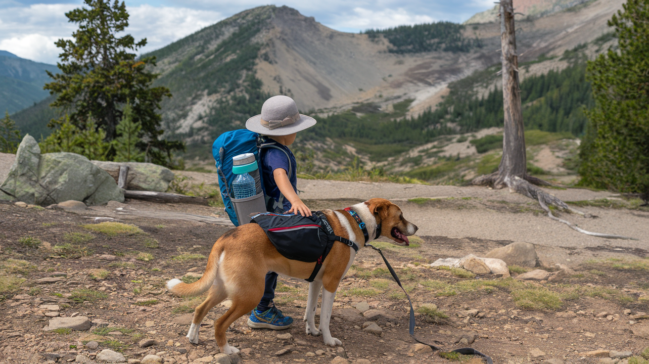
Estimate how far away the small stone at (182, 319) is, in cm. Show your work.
Edges: (172, 321), (193, 316)
Physical size ~ 21.6 cm
Size in pixels = sqrt((193 - 172)**2 + (321 - 316)**2) = 22 px
Focal length ~ 410 px
Depth = focal length * physical size / size in pixels = 410 * 21.6 / 22 = 402.5 cm
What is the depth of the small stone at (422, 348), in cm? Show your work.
Edges: (410, 347), (432, 350)
Physical size ~ 22.0 cm
Size in pixels = sqrt((432 - 410)**2 + (350 - 347)**2) = 22 px
Depth = focal length * physical size / size in pixels = 410 * 22.0 / 22 = 410.0 cm
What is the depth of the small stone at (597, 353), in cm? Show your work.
Edges: (580, 353), (609, 354)
Physical size ~ 27.2 cm
Size in pixels = sqrt((609 - 580)**2 + (354 - 353)**2) = 29 px
Depth = focal length * physical size / size in pixels = 410 * 27.2 / 29 = 384.6 cm
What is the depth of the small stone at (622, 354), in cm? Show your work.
Edges: (609, 353), (631, 354)
Physical size ~ 21.5 cm
Size in pixels = sqrt((631 - 609)**2 + (354 - 353)**2) = 22 px
Depth = focal length * physical size / size in pixels = 410 * 21.5 / 22 = 400.7 cm
